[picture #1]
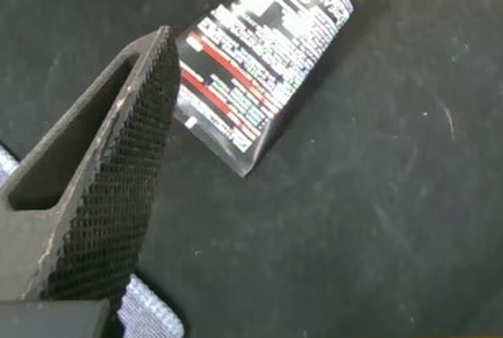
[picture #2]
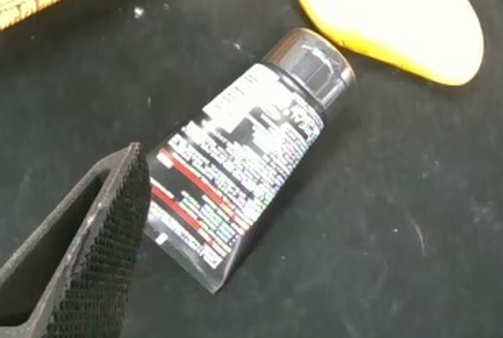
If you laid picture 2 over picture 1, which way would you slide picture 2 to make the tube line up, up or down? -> Up.
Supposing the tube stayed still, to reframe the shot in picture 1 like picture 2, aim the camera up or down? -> Up.
